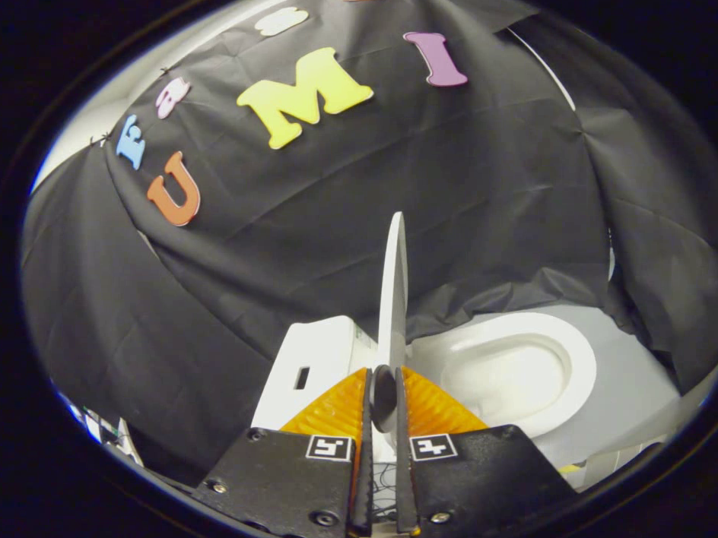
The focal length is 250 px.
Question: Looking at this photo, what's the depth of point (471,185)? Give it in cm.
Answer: 73.2 cm

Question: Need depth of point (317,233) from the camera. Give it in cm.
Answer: 90.6 cm

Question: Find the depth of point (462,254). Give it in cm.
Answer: 91.1 cm

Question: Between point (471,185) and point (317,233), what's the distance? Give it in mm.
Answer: 591 mm

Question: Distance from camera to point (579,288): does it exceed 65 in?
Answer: No

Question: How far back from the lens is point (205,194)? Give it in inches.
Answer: 32.1 in

